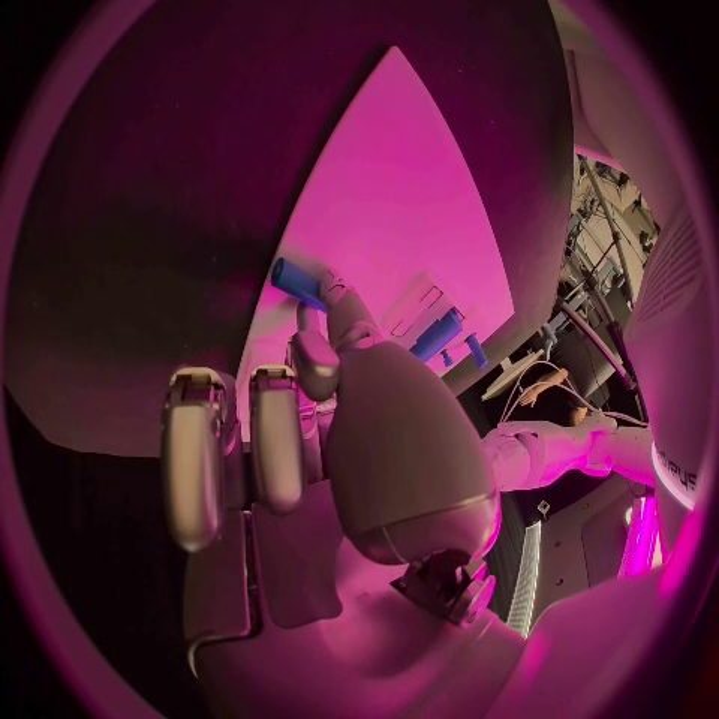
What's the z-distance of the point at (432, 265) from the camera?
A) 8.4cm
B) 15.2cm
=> B
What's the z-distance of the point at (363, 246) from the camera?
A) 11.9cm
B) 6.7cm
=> A
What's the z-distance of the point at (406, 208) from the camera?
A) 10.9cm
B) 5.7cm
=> A
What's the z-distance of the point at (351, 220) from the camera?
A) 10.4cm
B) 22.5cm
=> A
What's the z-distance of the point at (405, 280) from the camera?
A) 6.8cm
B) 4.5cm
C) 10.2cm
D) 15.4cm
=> D
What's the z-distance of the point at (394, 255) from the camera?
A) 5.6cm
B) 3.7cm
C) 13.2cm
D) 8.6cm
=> C
